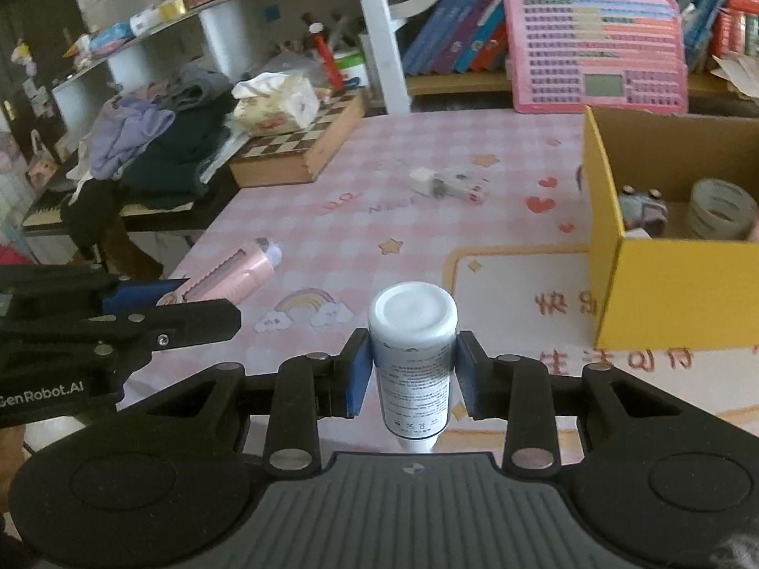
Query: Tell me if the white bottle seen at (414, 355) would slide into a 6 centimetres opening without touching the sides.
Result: yes
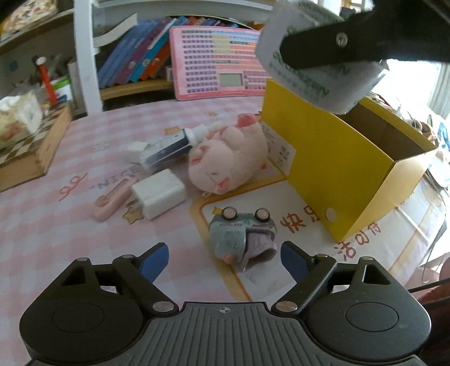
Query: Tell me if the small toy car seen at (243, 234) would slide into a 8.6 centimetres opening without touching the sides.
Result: yes
